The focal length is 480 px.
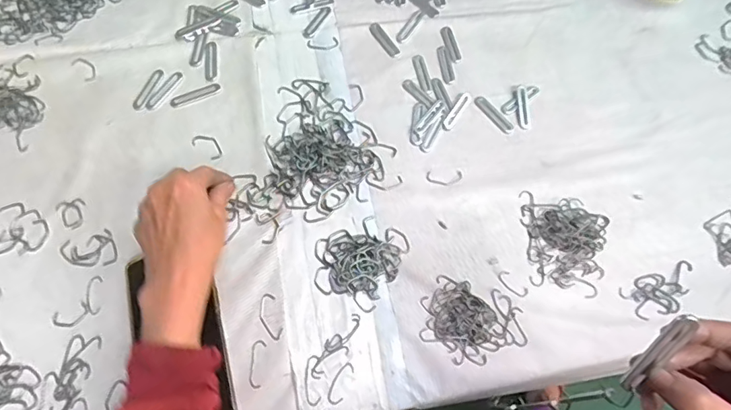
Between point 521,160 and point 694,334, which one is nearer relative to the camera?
point 694,334

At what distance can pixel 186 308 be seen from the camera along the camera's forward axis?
0.347 metres

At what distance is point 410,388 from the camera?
1.433 ft

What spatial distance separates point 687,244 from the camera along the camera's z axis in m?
0.520

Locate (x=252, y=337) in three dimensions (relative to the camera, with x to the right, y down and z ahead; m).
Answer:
(-0.105, 0.123, 0.445)

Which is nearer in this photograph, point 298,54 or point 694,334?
point 694,334

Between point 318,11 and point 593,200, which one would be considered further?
point 318,11

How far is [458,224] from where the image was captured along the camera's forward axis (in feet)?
1.669

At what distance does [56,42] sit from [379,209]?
1.479 ft

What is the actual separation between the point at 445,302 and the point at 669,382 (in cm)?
22.7

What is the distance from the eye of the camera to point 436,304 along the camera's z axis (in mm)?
469

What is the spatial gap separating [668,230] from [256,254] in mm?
444

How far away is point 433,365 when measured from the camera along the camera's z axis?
44.4 centimetres

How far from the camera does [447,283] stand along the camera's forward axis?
0.477m

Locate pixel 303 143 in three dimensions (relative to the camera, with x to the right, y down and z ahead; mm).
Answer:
(-68, -68, 529)

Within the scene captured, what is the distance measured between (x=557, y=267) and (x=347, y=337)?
0.739 feet

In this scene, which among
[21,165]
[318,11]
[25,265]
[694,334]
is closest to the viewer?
[694,334]

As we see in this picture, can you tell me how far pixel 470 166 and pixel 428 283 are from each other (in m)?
0.147

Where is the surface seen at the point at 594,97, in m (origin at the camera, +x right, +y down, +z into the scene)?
(0.286, -0.135, 0.604)

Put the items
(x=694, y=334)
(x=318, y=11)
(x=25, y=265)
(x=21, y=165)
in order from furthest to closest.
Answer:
(x=318, y=11) > (x=21, y=165) > (x=25, y=265) > (x=694, y=334)

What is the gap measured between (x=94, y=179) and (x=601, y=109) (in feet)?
1.936

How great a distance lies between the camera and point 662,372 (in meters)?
0.262

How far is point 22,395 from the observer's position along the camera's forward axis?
414mm
